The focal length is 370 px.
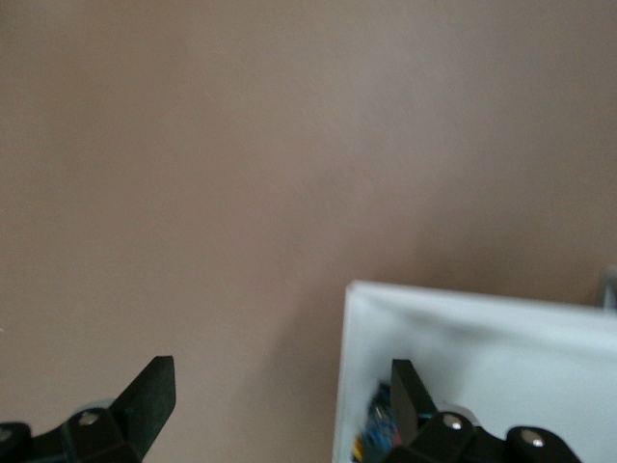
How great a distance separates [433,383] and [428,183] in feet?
0.471

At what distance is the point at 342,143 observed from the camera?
11.69 inches

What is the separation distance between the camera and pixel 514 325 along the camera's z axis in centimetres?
22.6

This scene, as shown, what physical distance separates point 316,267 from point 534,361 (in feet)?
0.540

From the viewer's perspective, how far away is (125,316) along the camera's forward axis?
1.155 ft

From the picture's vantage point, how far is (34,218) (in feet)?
1.189

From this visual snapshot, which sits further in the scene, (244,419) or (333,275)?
(244,419)

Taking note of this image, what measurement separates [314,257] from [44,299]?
0.916 ft

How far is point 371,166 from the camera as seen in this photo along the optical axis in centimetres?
29.4

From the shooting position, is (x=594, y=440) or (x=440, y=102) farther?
(x=440, y=102)

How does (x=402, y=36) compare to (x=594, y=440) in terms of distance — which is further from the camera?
(x=402, y=36)

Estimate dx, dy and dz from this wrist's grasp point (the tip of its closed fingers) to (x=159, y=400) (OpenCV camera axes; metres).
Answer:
(-0.044, 0.001, -0.029)

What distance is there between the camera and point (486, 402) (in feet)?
0.769

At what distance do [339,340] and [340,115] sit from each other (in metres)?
0.184

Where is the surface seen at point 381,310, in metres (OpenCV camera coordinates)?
(0.045, 0.049, 0.237)

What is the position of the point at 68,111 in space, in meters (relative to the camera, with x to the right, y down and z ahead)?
(-0.225, -0.113, 0.344)

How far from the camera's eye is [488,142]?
27.6cm

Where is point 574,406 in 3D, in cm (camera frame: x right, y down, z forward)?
(16.0, 10.6, 22.5)

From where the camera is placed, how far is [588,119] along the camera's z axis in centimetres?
26.1

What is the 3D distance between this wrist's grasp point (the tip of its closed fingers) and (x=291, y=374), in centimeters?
17.3

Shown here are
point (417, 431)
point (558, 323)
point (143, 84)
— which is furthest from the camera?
point (143, 84)

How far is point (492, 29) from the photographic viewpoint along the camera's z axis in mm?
268

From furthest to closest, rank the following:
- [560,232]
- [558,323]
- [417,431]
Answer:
[560,232] → [558,323] → [417,431]

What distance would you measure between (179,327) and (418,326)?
218 millimetres

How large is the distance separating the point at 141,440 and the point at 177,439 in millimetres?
277

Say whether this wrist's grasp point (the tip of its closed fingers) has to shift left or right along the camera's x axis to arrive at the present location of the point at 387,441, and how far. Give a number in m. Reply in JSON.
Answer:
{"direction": "right", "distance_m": 0.057}

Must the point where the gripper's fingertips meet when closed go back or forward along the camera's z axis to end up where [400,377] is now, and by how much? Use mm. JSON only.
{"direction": "back", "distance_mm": 33}
